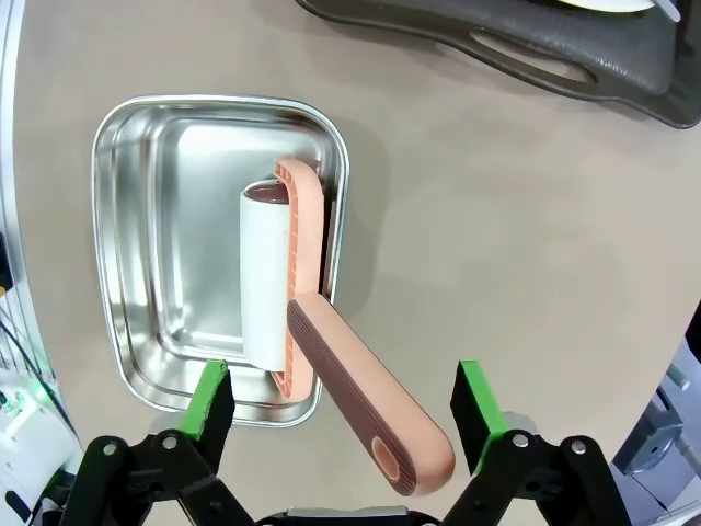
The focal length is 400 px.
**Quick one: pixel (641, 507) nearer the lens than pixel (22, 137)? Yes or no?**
no

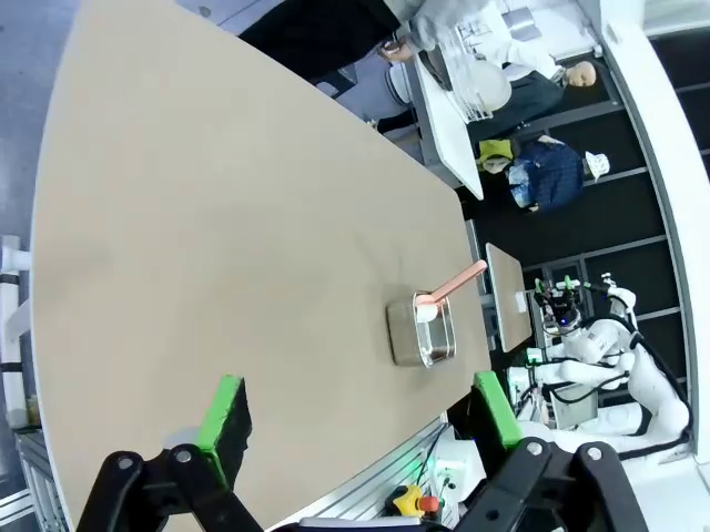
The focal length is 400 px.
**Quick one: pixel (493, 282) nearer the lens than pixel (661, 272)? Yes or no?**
yes

